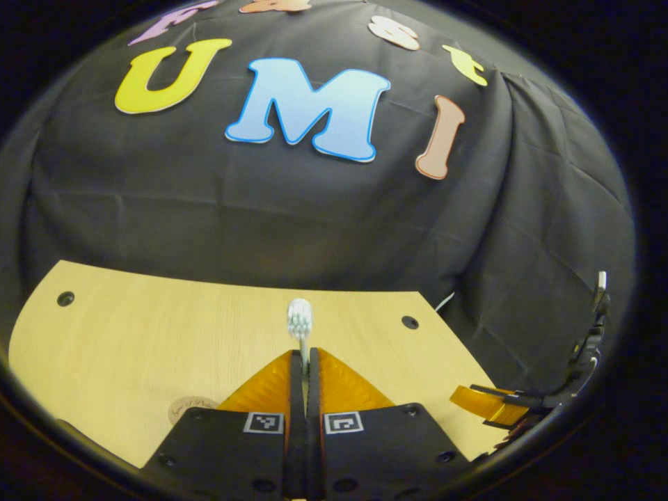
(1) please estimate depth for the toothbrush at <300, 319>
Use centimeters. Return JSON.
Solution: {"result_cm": 10.6}
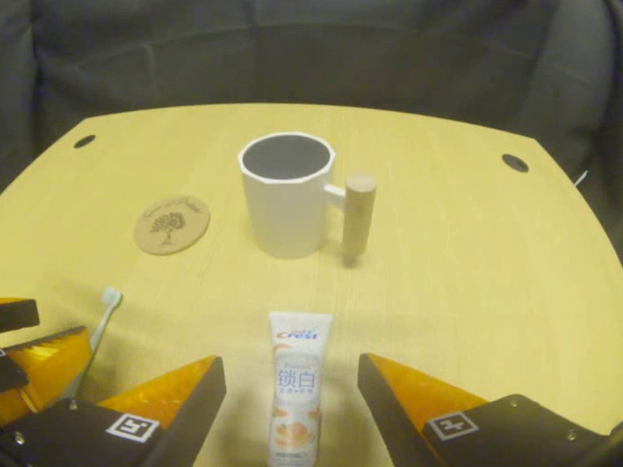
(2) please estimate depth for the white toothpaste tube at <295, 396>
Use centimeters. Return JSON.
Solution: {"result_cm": 15.4}
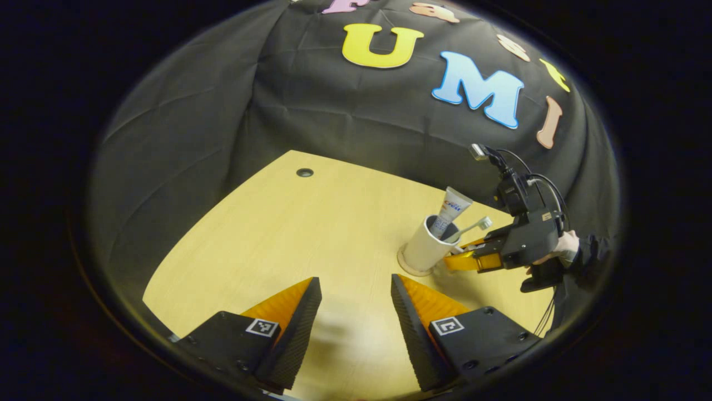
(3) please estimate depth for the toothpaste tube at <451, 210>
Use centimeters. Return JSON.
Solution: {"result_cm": 28.8}
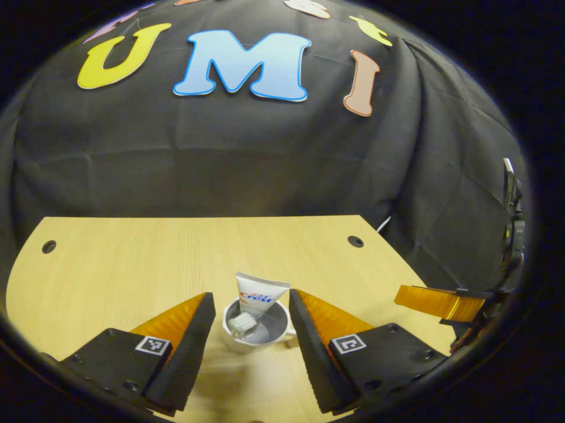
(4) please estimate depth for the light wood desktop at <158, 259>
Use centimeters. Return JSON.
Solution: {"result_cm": 35.9}
